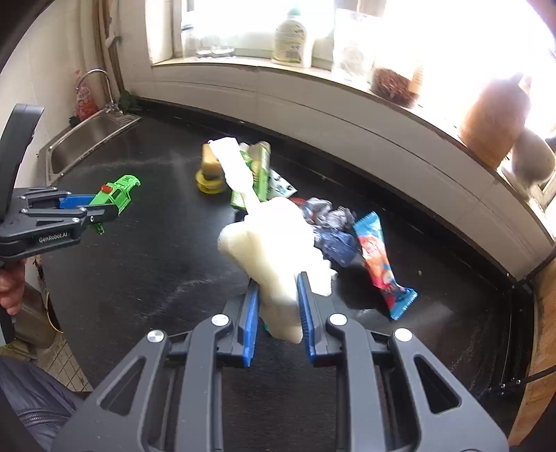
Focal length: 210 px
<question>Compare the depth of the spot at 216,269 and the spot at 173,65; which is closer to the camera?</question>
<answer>the spot at 216,269</answer>
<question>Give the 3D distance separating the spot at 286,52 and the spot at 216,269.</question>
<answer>~38.4cm</answer>
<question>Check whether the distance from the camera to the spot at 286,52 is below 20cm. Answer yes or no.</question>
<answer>no</answer>
